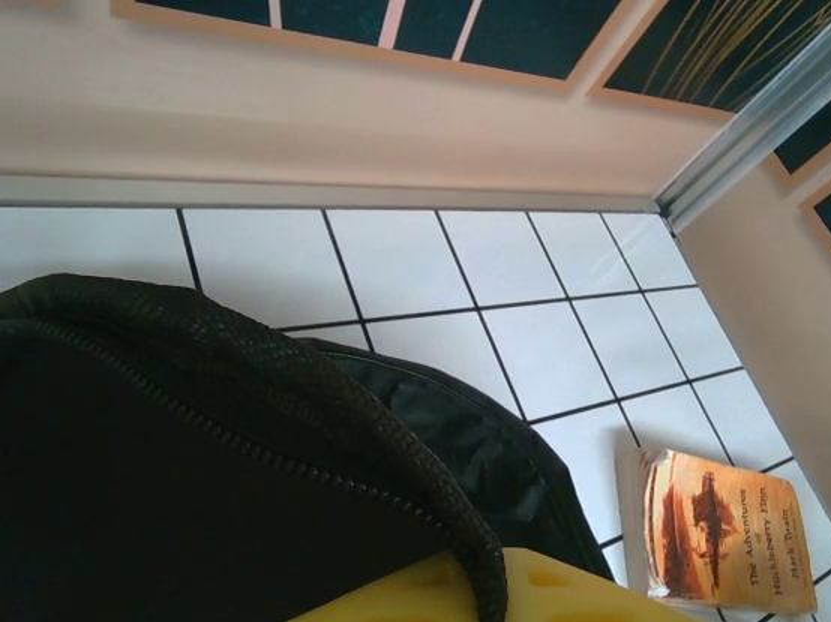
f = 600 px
Prompt: I need the width of the brown booklet @ (714, 538). [inches]
Response: 4 inches.

Prompt: Let me know the depth of the brown booklet @ (714, 538). [inches]
Response: 18 inches.

